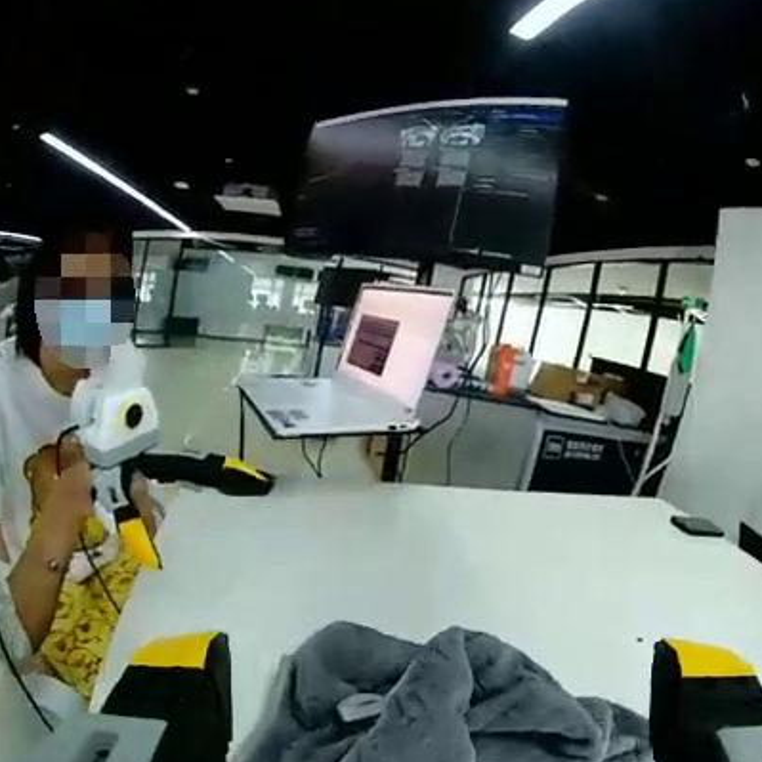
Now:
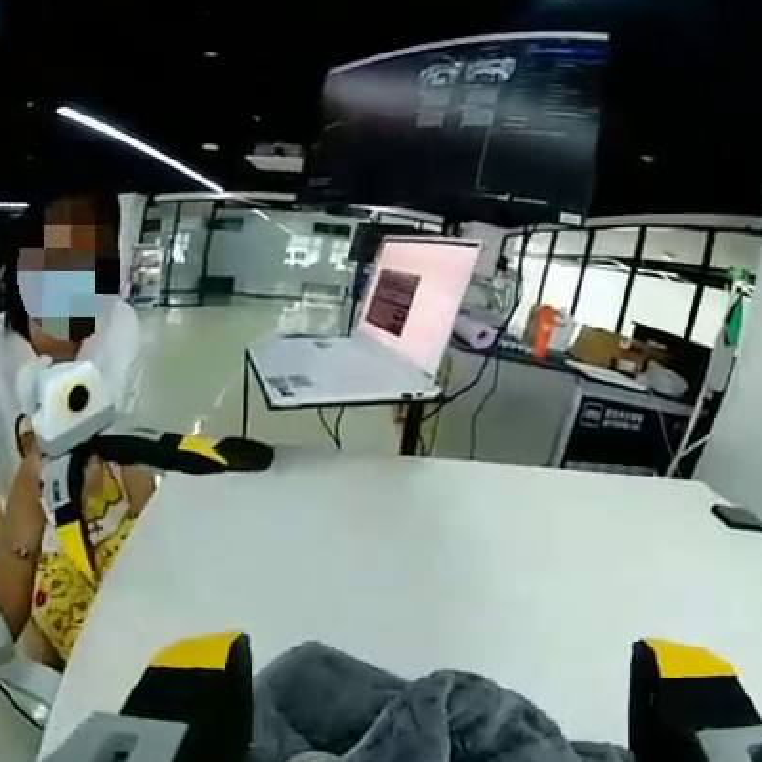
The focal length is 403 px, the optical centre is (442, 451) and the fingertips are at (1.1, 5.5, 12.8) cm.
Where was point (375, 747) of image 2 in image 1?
[414, 682]
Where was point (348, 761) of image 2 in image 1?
[392, 696]
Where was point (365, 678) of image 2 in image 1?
[391, 643]
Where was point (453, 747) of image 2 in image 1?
[473, 677]
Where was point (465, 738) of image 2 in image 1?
[479, 676]
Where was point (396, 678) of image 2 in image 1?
[414, 644]
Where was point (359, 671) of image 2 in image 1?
[385, 639]
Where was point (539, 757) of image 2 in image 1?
[538, 687]
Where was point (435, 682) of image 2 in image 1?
[452, 632]
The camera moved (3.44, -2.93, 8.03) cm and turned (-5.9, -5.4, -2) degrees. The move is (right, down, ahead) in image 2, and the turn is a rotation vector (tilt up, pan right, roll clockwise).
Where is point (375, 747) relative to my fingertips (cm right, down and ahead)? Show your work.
In image 1: (414, 682)
Lens distortion: too large to triangulate
Depth by eye ≈ 16.5 cm
Right of the camera ≈ -3.5 cm
Down from the camera ≈ 15.3 cm
Offset = (right, down, depth) - fingertips = (-3.5, 15.3, 16.5) - (1.1, 5.5, 12.8) = (-4.6, 9.8, 3.7) cm
If I closed now, would that point be between the fingertips? no
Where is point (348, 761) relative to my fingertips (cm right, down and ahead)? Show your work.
In image 1: (392, 696)
Lens distortion: too large to triangulate
Depth by eye ≈ 16.0 cm
Right of the camera ≈ -4.9 cm
Down from the camera ≈ 16.2 cm
Offset = (right, down, depth) - fingertips = (-4.9, 16.2, 16.0) - (1.1, 5.5, 12.8) = (-6.0, 10.7, 3.2) cm
If I closed now, would that point be between the fingertips? no
